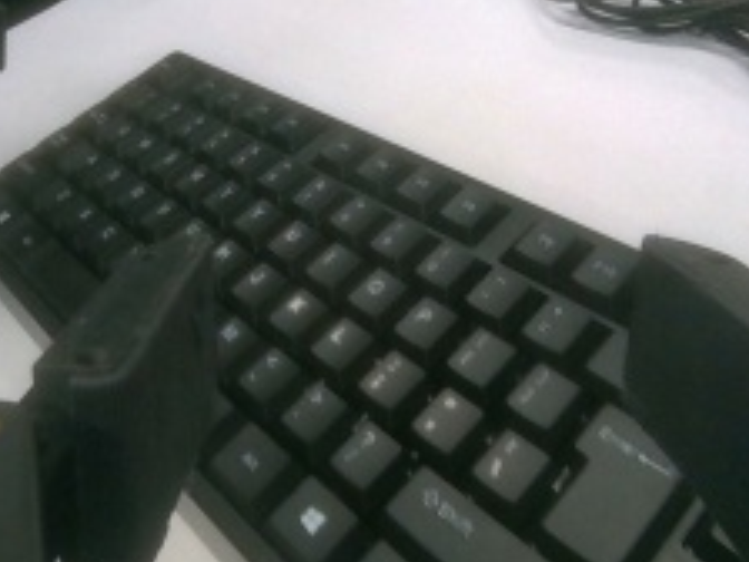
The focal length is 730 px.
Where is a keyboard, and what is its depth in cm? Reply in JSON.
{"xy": [439, 486], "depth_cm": 16.5}
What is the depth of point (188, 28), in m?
0.404
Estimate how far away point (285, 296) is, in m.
0.218
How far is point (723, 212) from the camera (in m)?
0.229
